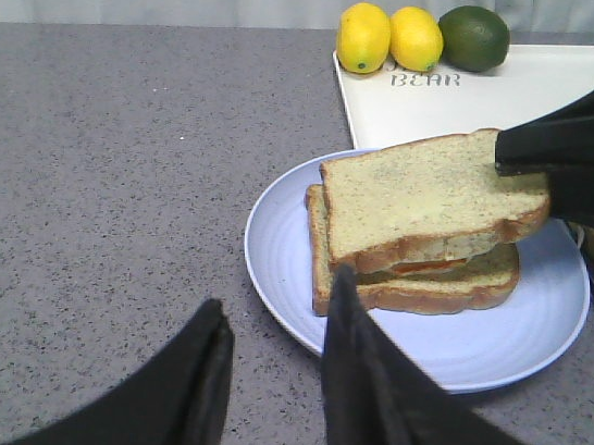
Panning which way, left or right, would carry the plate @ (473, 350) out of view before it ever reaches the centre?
Left

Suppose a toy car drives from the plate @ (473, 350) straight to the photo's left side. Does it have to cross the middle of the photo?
Yes

